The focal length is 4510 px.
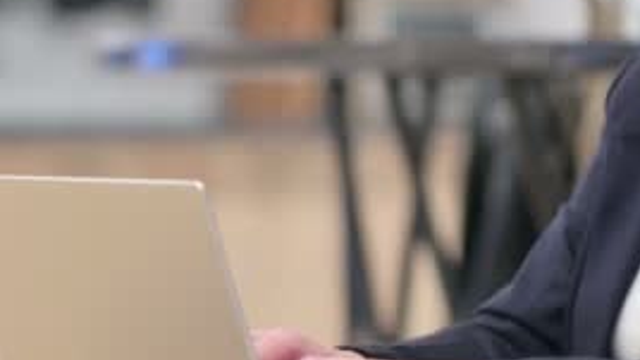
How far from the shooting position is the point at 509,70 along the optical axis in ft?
21.4

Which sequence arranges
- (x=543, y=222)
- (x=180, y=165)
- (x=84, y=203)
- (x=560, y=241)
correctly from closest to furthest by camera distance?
(x=84, y=203) → (x=560, y=241) → (x=543, y=222) → (x=180, y=165)

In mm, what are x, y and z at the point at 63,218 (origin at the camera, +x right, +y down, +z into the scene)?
(-169, 25, 2977)

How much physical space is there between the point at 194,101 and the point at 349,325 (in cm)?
587

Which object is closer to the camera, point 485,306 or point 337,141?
point 485,306

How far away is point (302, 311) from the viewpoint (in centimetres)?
1179

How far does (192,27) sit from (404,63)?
687cm

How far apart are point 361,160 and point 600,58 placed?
556 centimetres

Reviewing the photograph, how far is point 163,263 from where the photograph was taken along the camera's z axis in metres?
2.85

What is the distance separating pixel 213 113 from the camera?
13.2m

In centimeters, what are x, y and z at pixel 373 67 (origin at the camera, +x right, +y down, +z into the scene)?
(8, -16, 659)

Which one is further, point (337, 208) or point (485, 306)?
point (337, 208)

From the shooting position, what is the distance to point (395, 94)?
7067 millimetres

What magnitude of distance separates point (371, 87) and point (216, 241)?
34.9 feet

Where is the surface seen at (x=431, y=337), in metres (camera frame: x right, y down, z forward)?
(0.09, 0.13, 3.65)

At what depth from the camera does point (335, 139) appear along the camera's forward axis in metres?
7.24

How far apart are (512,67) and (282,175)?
5167 millimetres

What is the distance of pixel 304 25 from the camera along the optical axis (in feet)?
43.0

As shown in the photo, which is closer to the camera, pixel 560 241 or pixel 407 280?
pixel 560 241

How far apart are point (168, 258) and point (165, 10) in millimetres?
10521

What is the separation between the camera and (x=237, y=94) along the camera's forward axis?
517 inches

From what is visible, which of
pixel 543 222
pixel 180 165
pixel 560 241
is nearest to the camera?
pixel 560 241

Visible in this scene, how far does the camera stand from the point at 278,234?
11611 mm
